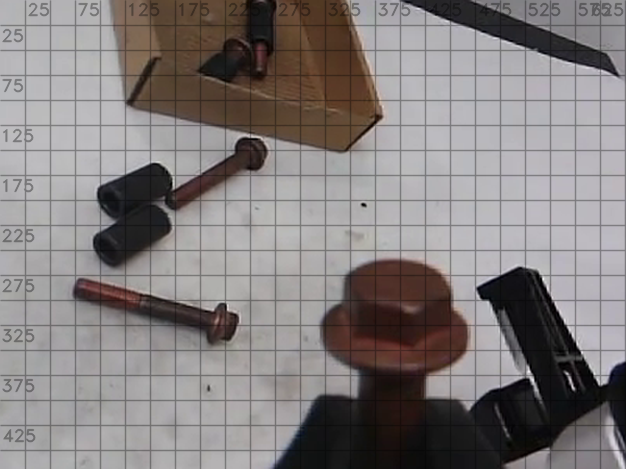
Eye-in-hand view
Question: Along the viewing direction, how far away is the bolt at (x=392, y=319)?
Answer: 98 mm.

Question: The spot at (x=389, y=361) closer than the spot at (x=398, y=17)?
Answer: Yes.

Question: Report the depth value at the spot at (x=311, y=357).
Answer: 403 mm.

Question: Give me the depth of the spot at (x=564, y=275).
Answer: 581 mm.

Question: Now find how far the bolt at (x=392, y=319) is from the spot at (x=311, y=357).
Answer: 310 mm.

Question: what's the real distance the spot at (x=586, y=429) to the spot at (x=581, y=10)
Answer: 885 mm.

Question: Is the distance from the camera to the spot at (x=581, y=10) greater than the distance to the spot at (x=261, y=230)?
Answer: Yes.

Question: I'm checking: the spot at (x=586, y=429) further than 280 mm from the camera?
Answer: No.

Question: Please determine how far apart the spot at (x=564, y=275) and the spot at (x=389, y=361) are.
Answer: 519 mm.

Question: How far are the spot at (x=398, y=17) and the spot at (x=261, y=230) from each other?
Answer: 312 mm.

